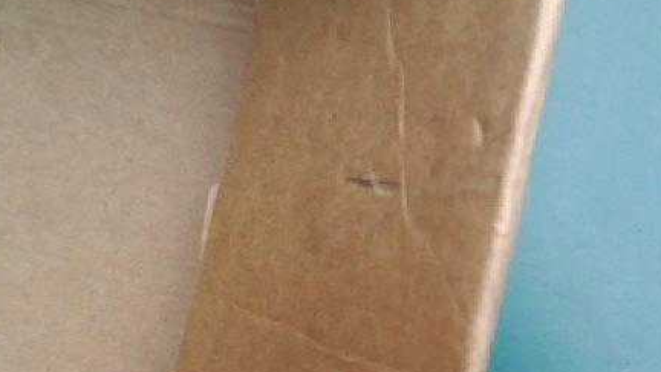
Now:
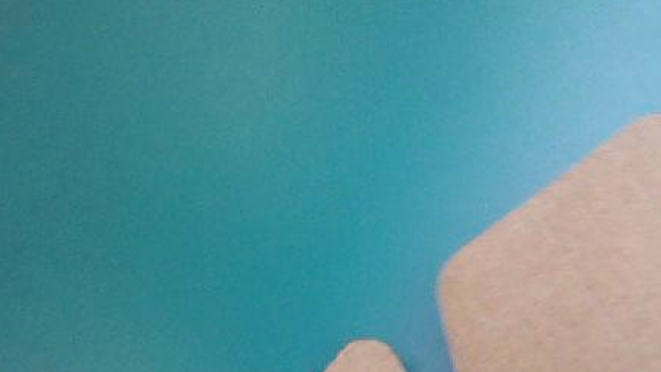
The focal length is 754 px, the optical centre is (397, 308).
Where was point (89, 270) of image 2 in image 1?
out of view
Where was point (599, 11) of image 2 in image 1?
out of view
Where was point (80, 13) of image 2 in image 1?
out of view
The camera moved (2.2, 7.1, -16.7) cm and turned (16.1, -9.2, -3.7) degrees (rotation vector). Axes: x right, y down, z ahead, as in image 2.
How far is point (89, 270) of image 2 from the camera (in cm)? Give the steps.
Match in image 1: out of view, so can't triangulate
Estimated depth ≈ 42.1 cm
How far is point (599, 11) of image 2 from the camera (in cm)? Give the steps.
Match in image 1: out of view, so can't triangulate
Estimated depth ≈ 39.8 cm
